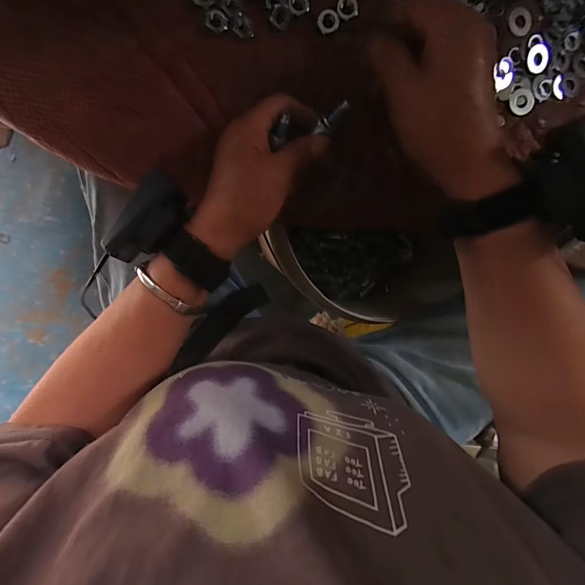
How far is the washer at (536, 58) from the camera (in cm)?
29.4
